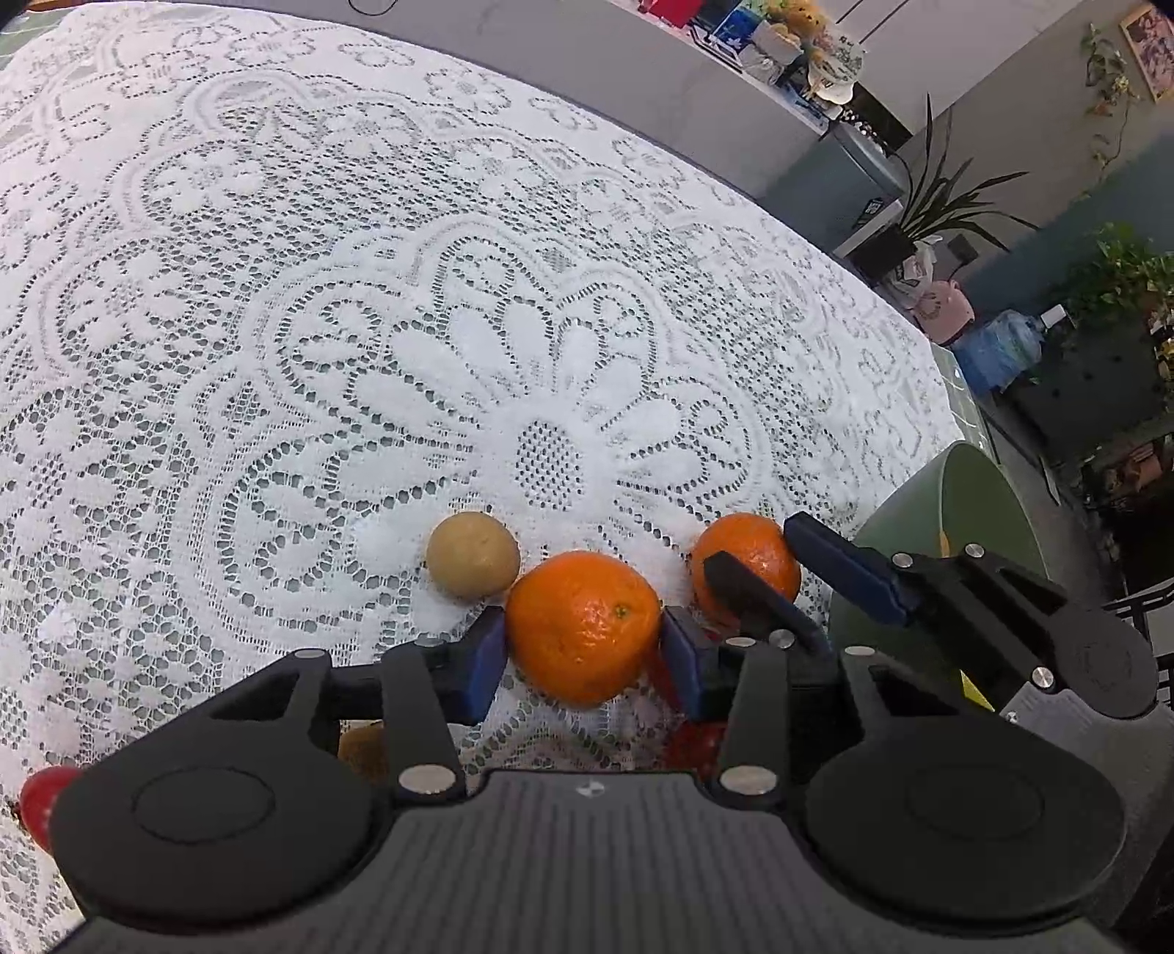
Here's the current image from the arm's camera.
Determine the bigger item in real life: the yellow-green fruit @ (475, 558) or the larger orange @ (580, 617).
the larger orange

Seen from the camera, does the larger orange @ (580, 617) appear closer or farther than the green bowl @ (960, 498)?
closer

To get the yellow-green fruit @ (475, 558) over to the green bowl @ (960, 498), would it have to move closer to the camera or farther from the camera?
farther

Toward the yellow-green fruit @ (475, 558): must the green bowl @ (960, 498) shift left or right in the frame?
left

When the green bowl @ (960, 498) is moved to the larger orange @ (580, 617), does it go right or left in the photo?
left

